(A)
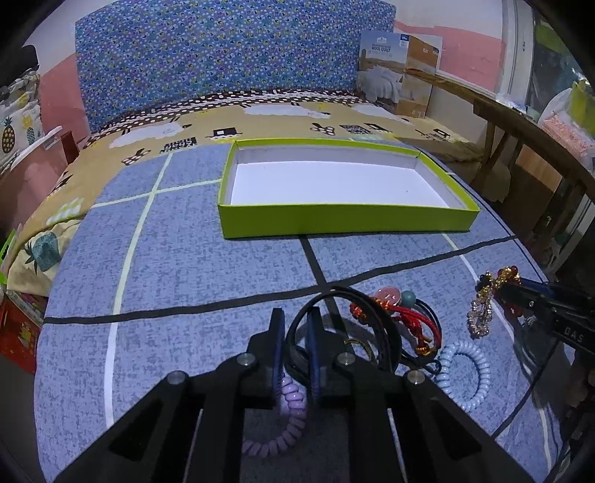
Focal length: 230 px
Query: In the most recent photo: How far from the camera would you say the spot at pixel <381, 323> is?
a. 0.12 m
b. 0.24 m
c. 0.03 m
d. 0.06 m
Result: a
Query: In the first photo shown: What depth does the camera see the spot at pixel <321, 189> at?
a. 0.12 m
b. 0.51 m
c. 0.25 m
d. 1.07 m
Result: c
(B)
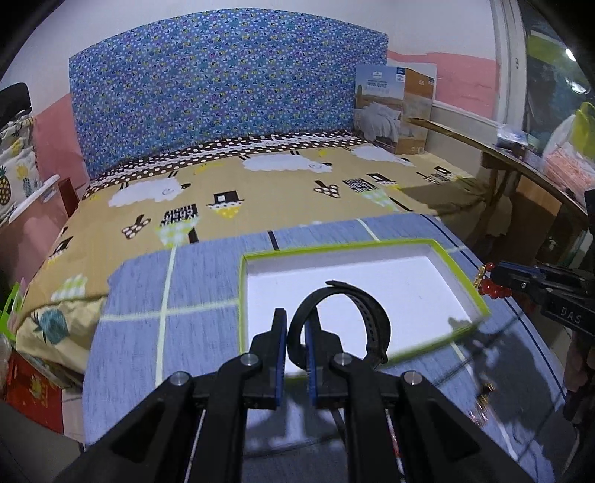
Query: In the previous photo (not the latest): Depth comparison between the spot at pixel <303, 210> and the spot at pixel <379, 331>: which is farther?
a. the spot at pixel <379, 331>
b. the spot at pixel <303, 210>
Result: b
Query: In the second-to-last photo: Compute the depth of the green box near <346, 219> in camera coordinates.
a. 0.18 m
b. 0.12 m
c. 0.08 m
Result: a
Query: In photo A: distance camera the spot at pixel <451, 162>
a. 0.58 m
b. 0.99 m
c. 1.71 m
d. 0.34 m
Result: a
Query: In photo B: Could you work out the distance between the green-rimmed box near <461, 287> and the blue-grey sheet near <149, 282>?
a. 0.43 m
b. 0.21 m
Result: a
